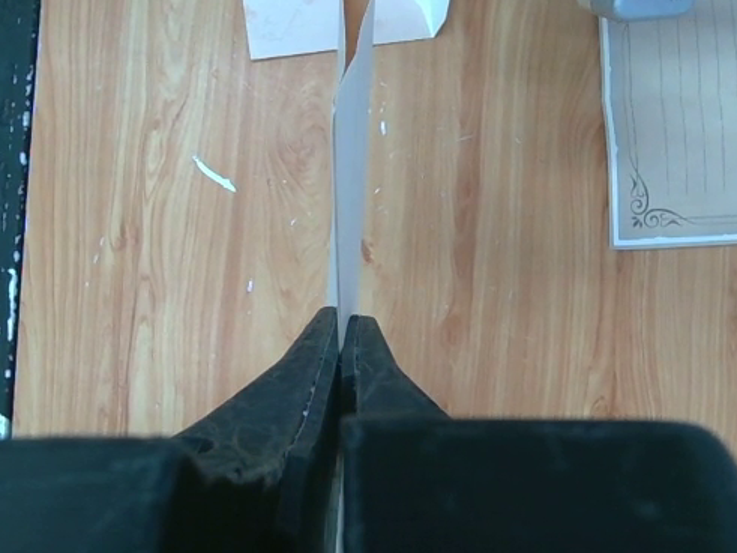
(1) What's the z-distance of the point at (261,190) from the camera?
(A) 0.798 meters
(B) 0.391 meters
Solution: (B)
(2) The point at (373,248) is how far from the camera?
(A) 0.394 meters
(B) 0.202 meters
Solution: (A)
(3) How far is the point at (656,301) from where the picture was taken?
(A) 0.821 meters
(B) 0.403 meters
Solution: (B)
